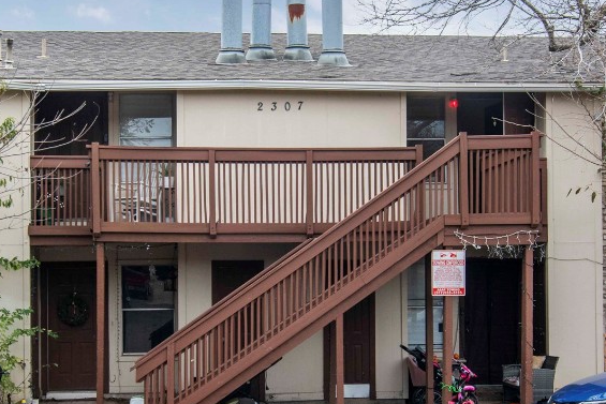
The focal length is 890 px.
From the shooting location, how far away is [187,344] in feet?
39.1

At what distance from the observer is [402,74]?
15.6 metres

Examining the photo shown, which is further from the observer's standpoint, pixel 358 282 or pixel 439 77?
pixel 439 77

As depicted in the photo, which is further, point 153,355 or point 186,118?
point 186,118

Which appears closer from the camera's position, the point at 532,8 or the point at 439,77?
the point at 532,8

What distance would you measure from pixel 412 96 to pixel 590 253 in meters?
4.07

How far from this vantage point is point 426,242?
41.7ft

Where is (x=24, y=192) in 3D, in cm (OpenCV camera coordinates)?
(-451, -15, 1435)

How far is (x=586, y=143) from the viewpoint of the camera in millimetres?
15461

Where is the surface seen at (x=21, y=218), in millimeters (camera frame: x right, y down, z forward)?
(-4547, 261, 14339)

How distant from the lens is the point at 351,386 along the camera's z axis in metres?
15.3

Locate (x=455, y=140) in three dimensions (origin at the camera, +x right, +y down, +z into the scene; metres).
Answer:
(2.15, -0.86, 12.78)

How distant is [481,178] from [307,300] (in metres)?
3.05

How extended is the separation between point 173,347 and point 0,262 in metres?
3.95

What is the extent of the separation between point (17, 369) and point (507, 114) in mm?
9422

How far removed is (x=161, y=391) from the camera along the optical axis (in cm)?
1205

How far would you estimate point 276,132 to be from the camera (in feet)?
49.9

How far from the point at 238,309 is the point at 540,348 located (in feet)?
20.4

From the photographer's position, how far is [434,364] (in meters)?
14.3

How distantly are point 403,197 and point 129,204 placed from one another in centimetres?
413

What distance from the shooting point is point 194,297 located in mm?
15080
